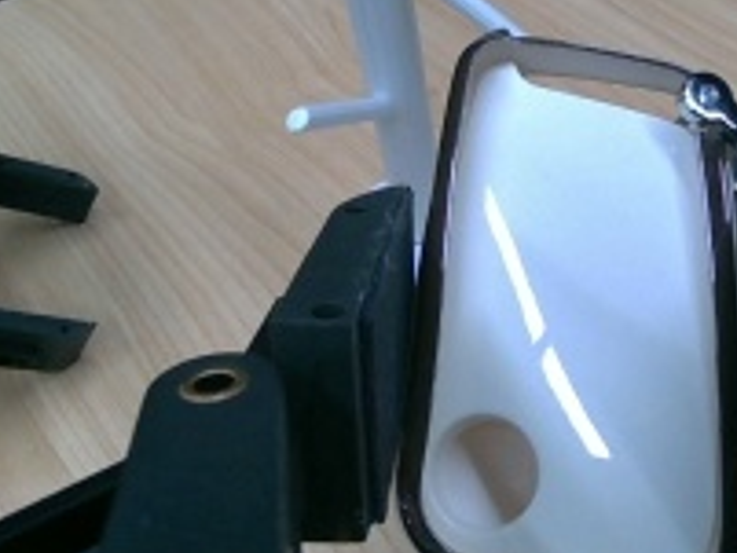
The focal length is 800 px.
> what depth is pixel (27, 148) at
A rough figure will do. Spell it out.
Four hundred ten millimetres
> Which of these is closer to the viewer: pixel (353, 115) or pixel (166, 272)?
Pixel (353, 115)
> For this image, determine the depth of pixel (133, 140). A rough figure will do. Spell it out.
Three hundred ninety-eight millimetres
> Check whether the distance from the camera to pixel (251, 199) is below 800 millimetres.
Yep
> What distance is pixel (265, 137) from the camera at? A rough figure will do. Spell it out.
Three hundred eighty-two millimetres
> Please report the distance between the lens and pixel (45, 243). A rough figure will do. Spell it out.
Three hundred sixty-seven millimetres
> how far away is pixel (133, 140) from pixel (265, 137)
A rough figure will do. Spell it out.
Sixty-five millimetres
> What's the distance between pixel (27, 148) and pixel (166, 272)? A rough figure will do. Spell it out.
One hundred twenty millimetres
